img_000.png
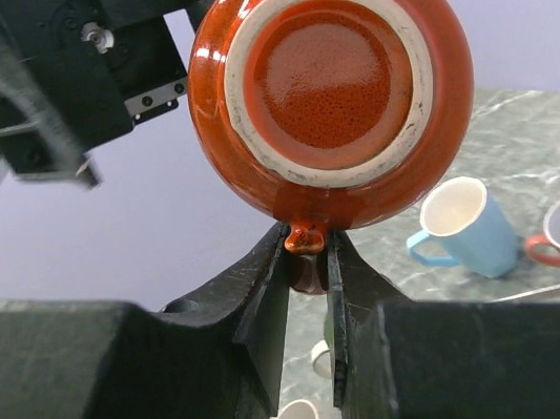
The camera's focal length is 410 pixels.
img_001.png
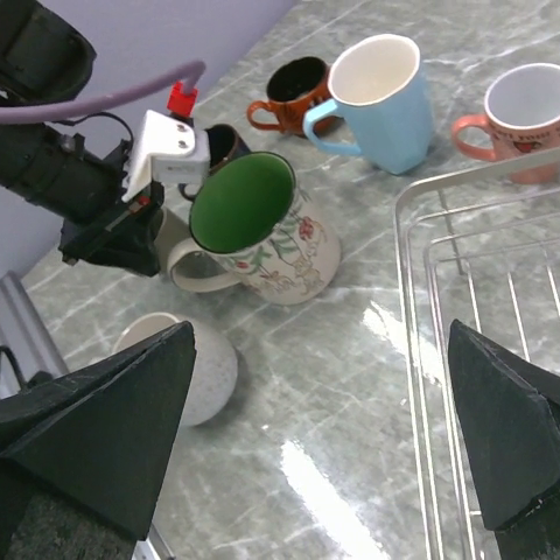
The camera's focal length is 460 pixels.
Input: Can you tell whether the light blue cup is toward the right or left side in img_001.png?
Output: right
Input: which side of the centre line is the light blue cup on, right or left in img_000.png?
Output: right
